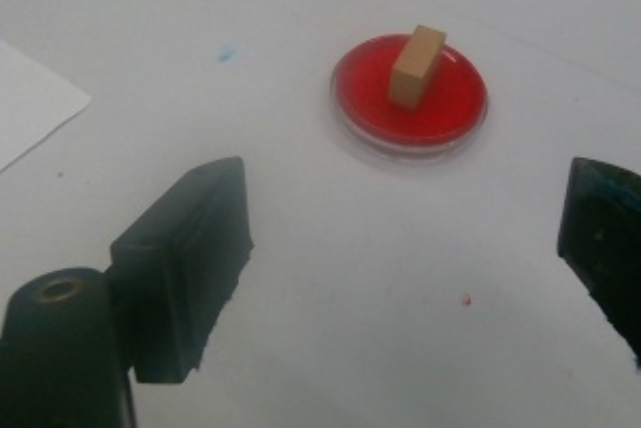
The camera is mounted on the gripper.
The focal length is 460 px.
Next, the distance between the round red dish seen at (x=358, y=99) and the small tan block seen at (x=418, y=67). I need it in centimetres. 3.5 centimetres
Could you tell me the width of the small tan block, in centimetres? 1.7 centimetres
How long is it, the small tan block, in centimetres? 4.1 centimetres
